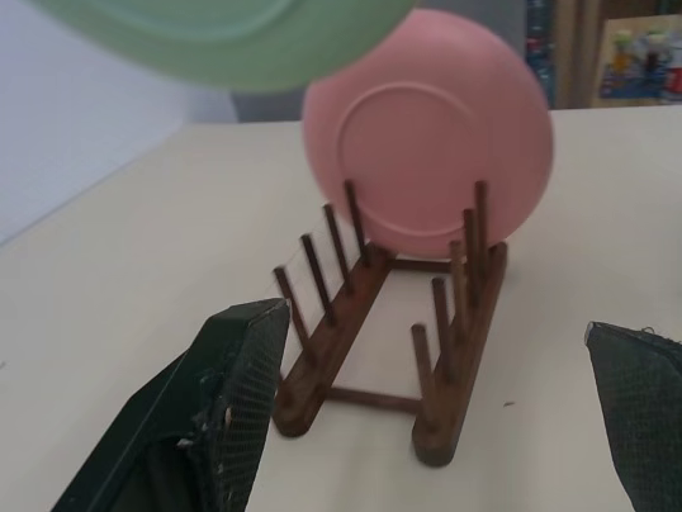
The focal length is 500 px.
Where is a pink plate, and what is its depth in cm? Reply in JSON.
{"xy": [440, 109], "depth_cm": 29.3}
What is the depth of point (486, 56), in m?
0.28
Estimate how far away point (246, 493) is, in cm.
7.8
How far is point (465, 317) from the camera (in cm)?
31.9
